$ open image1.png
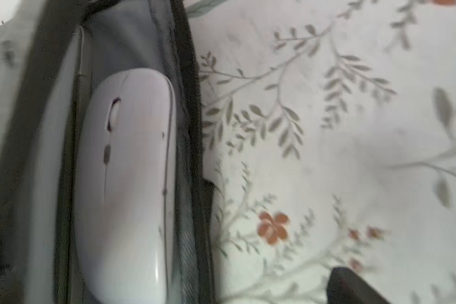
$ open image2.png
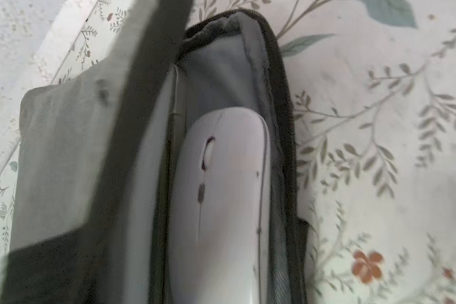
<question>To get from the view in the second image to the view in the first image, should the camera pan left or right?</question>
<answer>right</answer>
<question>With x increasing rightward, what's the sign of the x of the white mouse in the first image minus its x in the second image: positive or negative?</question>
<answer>negative</answer>
